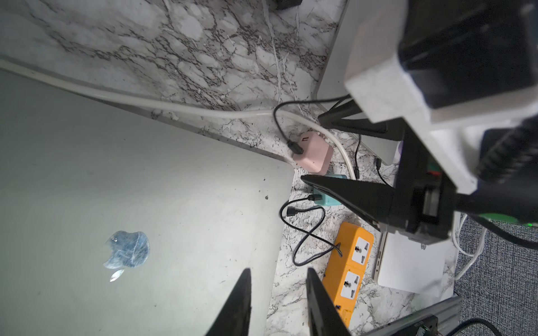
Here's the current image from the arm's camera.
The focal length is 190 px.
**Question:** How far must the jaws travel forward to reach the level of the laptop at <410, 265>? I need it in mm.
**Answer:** 210 mm more.

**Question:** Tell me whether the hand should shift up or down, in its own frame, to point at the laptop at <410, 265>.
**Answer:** It's down in the gripper's frame.

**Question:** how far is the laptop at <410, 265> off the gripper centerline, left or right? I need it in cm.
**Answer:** It's 28.8 cm right.

